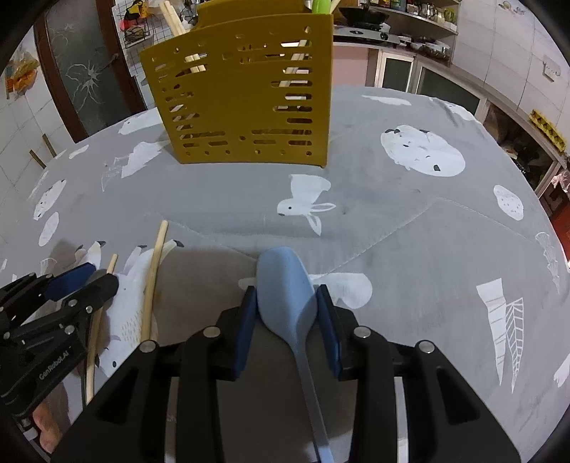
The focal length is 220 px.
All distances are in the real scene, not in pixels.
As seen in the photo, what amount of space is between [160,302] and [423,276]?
0.568ft

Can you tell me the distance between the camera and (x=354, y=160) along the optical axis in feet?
0.606

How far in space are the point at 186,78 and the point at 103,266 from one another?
0.557 ft

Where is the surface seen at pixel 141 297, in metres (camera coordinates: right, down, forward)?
(-0.100, 0.044, 0.124)

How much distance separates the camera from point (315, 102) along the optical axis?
0.455ft

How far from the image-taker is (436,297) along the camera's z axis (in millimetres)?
113

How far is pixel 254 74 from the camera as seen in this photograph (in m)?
0.124

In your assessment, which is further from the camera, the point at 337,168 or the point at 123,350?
the point at 337,168

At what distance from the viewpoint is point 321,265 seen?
13.2cm

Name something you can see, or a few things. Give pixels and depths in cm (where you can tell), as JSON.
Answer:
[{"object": "dark door", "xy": [89, 71]}, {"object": "grey tablecloth", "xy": [409, 232], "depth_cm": 14.1}, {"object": "light blue spoon", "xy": [285, 281], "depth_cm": 11.3}, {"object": "yellow slotted utensil holder", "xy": [242, 95], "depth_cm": 14.0}]

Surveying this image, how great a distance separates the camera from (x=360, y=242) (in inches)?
5.49

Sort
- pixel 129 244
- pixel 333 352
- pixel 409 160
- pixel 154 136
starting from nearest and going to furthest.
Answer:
pixel 333 352
pixel 129 244
pixel 409 160
pixel 154 136

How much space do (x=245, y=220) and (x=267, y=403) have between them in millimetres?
119

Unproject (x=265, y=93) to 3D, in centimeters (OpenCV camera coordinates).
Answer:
(-1.5, -10.3, 13.7)

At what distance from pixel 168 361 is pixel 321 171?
0.171 m

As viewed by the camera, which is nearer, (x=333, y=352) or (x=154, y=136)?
(x=333, y=352)

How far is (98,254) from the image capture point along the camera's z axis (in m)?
0.147

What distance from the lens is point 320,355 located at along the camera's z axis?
0.339 feet
